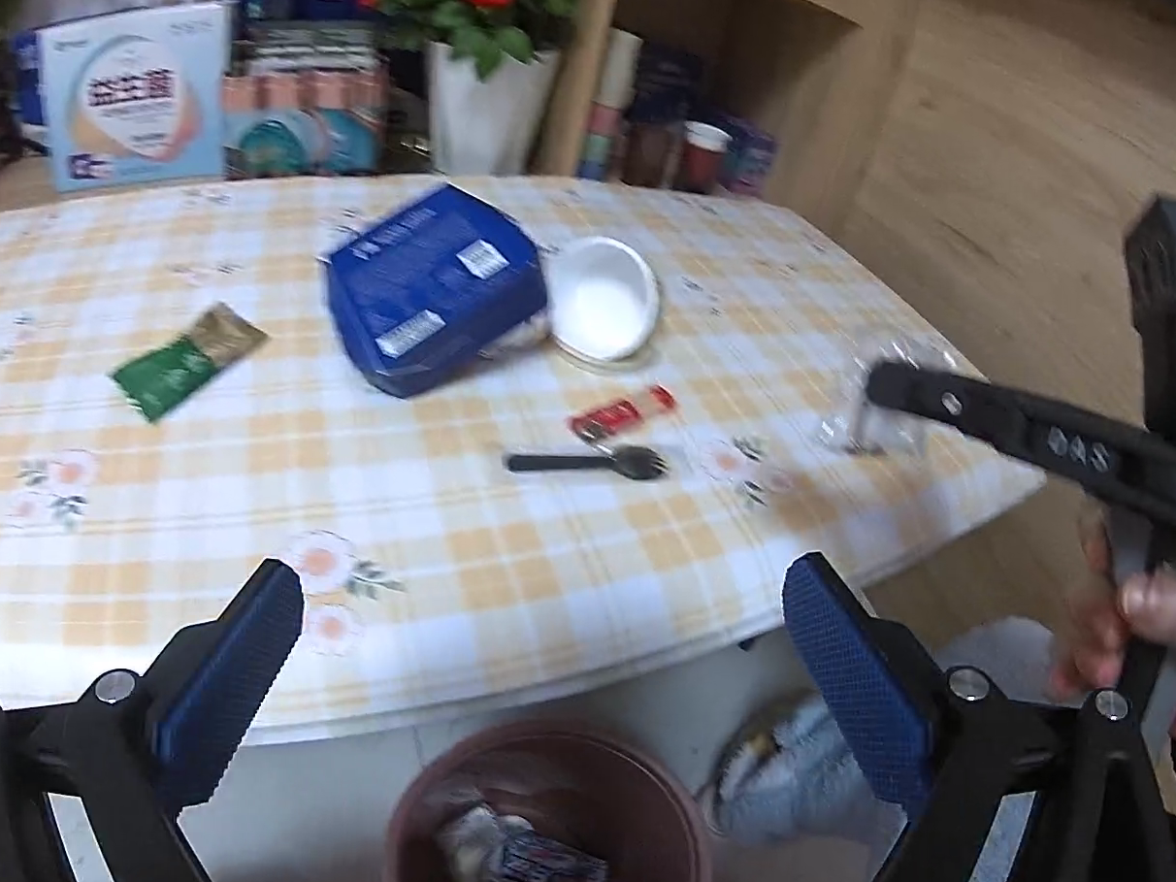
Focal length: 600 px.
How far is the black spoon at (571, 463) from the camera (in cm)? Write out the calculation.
Physical size ≈ 10.5 cm
Endpoints: (506, 463), (667, 463)
Apparent size = 667 − 506 = 161 px
Depth = focal length × physical size ÷ apparent size = 600 × 10.5 ÷ 161 = 39.1 cm
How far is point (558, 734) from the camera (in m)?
0.45
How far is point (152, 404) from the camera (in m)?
0.33
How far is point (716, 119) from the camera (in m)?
0.97
